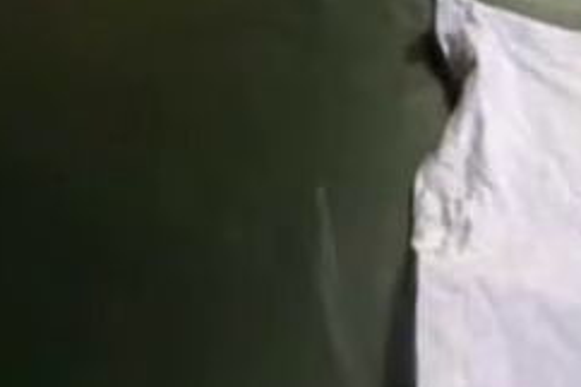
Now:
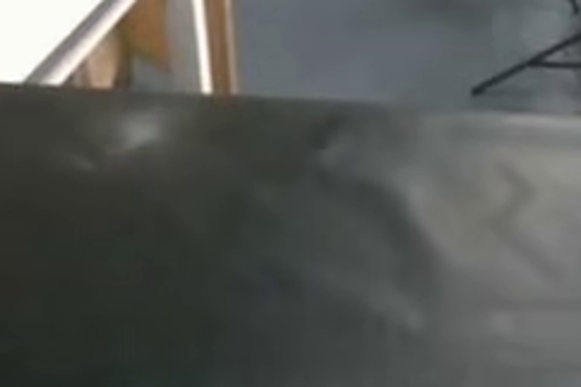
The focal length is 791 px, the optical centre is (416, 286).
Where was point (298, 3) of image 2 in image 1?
out of view
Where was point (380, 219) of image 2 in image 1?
out of view
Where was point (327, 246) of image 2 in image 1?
out of view
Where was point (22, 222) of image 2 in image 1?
out of view
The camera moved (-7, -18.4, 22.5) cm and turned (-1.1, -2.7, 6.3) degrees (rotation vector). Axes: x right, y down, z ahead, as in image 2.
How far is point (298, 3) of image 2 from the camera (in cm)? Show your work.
Same point in image 1: out of view, so can't triangulate
Depth: about 284.5 cm
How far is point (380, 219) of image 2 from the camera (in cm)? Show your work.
Same point in image 1: out of view, so can't triangulate
Depth: about 33.2 cm
